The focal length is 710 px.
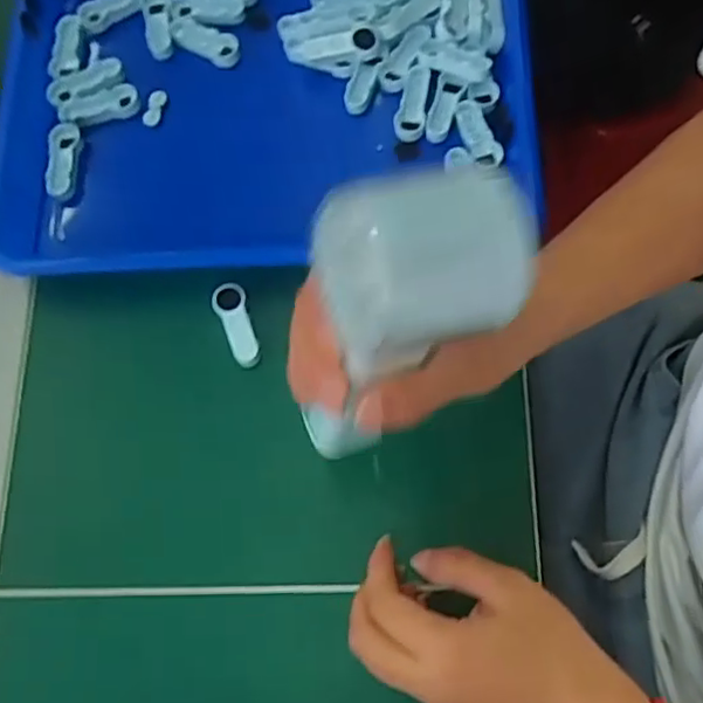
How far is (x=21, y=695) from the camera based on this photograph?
365 millimetres

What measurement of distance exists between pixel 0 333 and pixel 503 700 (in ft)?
1.114

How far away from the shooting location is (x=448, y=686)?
0.998 feet

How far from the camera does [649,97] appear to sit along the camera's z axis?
81.7cm

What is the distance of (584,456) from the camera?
469mm

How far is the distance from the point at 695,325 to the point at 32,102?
1.507ft

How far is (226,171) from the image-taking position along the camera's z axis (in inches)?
18.33

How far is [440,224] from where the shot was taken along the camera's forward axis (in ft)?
0.777

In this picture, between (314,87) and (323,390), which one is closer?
(323,390)

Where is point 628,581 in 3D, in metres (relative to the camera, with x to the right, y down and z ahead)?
(0.171, 0.142, 0.418)

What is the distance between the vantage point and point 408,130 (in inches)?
18.10

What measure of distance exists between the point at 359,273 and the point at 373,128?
257 millimetres

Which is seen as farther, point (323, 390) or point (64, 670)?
point (64, 670)

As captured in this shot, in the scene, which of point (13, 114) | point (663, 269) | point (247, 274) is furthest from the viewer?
point (13, 114)

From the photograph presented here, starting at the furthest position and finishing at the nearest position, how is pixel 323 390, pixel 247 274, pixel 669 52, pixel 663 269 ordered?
pixel 669 52
pixel 247 274
pixel 663 269
pixel 323 390

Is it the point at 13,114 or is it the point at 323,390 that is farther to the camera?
the point at 13,114

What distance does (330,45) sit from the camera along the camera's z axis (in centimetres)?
46.7

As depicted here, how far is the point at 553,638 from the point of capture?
307 millimetres

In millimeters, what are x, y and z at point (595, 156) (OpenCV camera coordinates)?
(283, -222, 830)

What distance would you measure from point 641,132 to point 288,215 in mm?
548

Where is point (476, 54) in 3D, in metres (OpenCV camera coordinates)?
(0.079, -0.183, 0.460)

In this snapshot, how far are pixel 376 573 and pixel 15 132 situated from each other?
0.341m

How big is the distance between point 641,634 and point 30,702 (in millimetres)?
347
